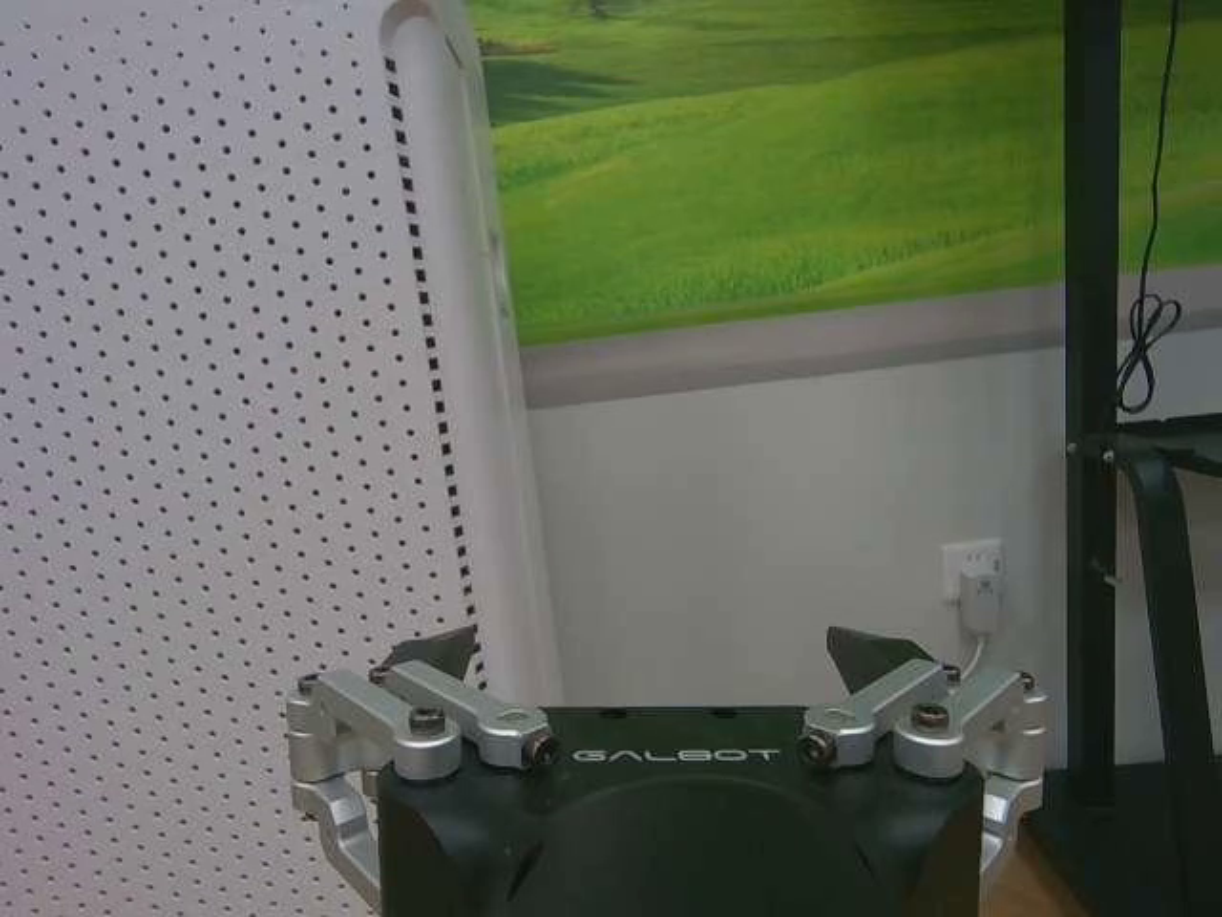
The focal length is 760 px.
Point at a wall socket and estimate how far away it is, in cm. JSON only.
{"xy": [974, 558], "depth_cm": 105.3}
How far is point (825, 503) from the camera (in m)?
1.050
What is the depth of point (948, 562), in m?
1.060
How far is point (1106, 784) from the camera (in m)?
0.995
